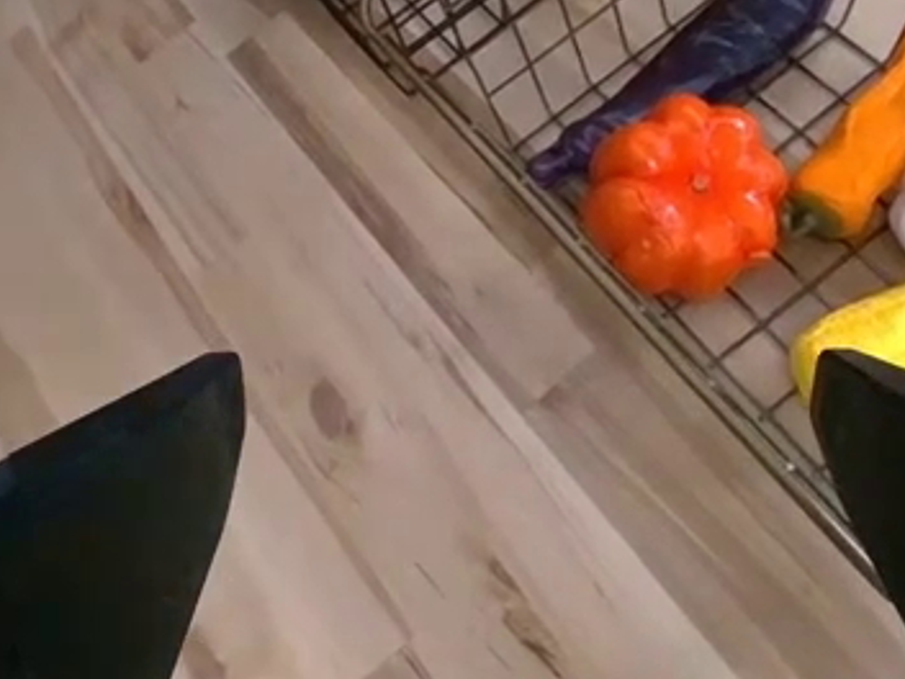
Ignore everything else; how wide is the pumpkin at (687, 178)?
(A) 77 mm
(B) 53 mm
A
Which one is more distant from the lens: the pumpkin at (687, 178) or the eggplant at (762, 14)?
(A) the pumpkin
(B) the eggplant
B
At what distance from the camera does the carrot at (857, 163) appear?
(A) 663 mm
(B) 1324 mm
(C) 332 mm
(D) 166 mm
C
